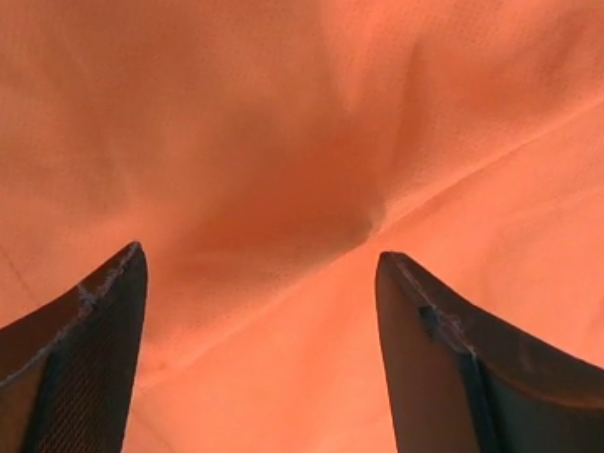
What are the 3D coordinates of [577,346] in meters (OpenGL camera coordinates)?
(0.095, -0.041, -0.233)

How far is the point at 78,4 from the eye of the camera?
0.454ft

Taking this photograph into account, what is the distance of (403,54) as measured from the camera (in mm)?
159

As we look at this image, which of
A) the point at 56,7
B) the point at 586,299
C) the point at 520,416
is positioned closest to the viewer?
the point at 520,416

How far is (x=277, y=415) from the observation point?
231 millimetres

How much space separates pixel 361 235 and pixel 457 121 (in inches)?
1.43

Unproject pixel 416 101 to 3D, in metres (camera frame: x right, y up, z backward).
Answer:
(0.028, 0.031, -0.161)

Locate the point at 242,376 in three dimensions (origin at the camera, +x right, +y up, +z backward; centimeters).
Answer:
(-1.9, -4.8, -21.7)

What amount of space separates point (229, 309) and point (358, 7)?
80mm

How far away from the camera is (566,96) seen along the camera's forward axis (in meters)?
0.161

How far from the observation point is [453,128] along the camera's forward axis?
0.160 meters

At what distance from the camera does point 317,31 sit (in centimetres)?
15.2

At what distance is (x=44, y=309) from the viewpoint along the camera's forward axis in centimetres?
10.4

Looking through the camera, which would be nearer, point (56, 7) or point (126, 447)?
point (56, 7)

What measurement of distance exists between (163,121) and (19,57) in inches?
1.40

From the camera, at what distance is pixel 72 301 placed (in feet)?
0.351

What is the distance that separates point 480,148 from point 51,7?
0.104 metres

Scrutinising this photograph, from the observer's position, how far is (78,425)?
9.5 cm

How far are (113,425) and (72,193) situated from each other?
0.069 m

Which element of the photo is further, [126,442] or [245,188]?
[126,442]

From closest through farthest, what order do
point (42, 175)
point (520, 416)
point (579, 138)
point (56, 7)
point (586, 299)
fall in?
1. point (520, 416)
2. point (56, 7)
3. point (42, 175)
4. point (579, 138)
5. point (586, 299)

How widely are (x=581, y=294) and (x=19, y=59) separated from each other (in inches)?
7.15
